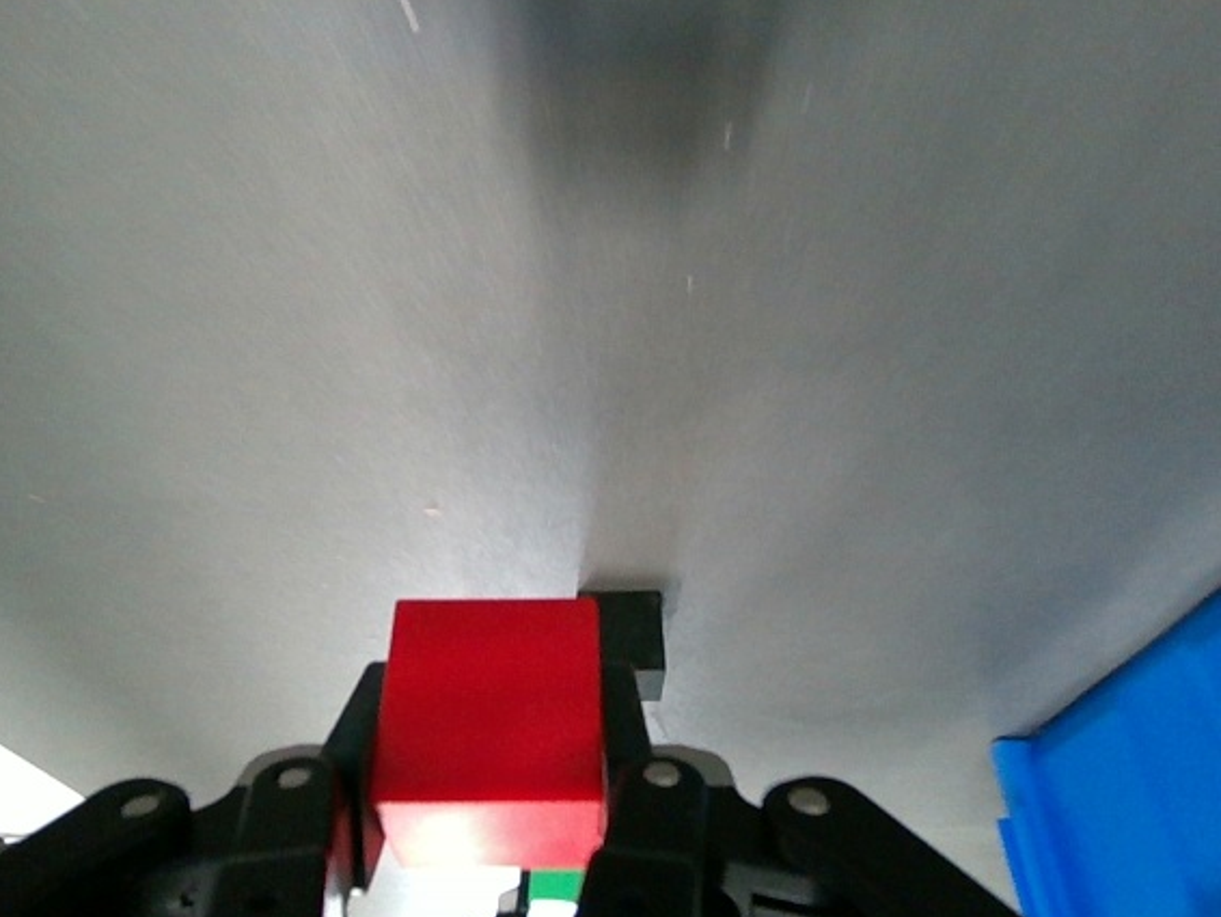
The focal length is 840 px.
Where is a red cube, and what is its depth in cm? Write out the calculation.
Location: (490, 771)
Edges: (488, 600), (488, 864)
Apparent size = 864 - 600 = 264 px
Real size: about 4.2 cm
Depth = focal length * real size / apparent size = 840 * 4.2 / 264 = 13.4 cm
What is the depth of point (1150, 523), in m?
0.30
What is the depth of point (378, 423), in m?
0.25
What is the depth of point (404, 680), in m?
0.13
